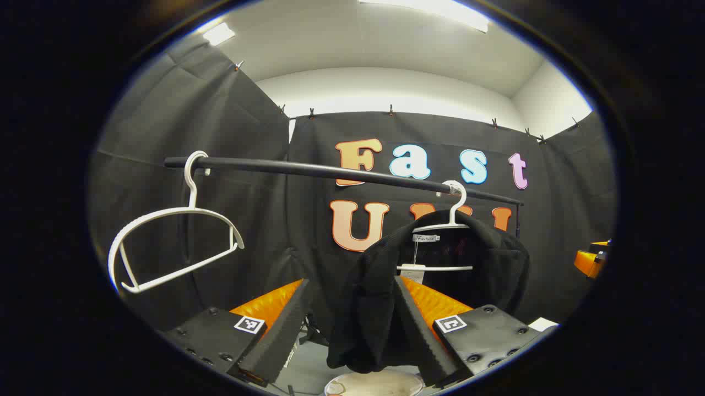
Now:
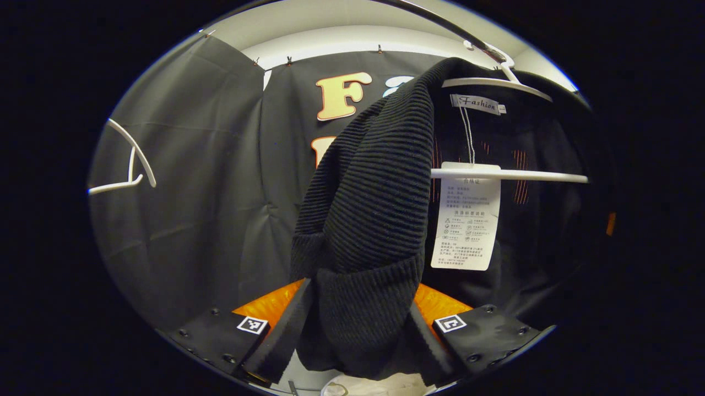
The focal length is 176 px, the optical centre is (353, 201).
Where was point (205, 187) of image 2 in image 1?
[245, 232]
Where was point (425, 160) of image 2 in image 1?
[394, 265]
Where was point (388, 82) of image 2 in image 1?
[395, 151]
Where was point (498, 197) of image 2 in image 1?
[422, 277]
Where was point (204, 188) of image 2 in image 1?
[244, 232]
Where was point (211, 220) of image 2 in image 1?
[248, 258]
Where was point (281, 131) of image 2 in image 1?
[305, 187]
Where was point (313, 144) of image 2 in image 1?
[331, 204]
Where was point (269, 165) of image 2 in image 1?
[293, 215]
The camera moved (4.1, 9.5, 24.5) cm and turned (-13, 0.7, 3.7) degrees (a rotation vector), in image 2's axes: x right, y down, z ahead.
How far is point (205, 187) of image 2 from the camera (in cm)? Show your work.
Same point in image 1: (245, 232)
Lens distortion: too large to triangulate
Depth by eye: about 49.3 cm
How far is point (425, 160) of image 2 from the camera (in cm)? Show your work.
Same point in image 1: (394, 265)
Lens distortion: too large to triangulate
Depth by eye: about 8.5 cm
